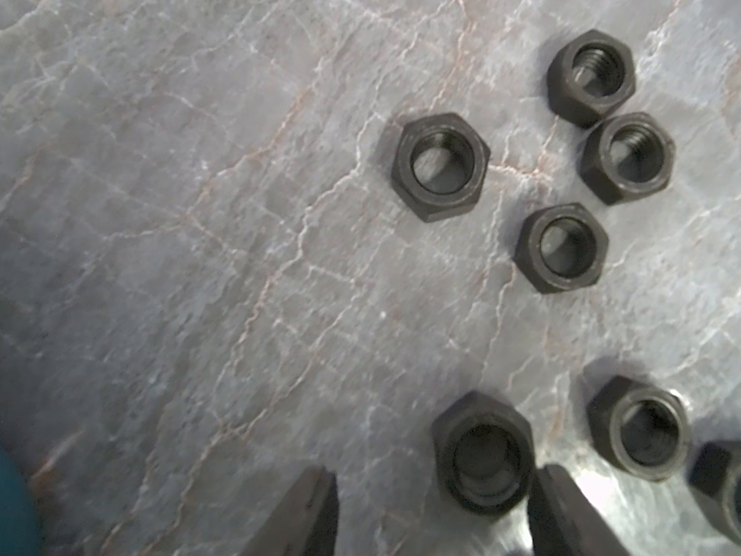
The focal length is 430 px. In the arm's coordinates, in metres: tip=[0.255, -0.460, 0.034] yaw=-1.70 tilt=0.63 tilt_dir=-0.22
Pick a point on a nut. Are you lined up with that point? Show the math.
Nut: at (441, 163)
Going straight down, the gripper lands at: (422, 461)
Offset right in the picture ≈ 0.005 m
Offset up in the picture ≈ 0.074 m
Picture right, in the arm's axes = (cos(yaw), sin(yaw)) = (cos(-1.70), sin(-1.70)) = (-0.129, -0.992)
Picture up, in the arm's axes = (-sin(yaw), cos(yaw)) = (0.992, -0.129)
Move = offset right * picture right + offset up * picture up = 0.005 * (-0.129, -0.992) + 0.074 * (0.992, -0.129) = (0.073, -0.015) m
Goal = tip + move = (0.255, -0.460) + (0.073, -0.015) = (0.328, -0.475) m
Distance to move = sqrt(0.073^2 + (-0.015)^2) = 0.075 m
Lined up (within 0.02 m)? 0.075 >= 0.02, so no
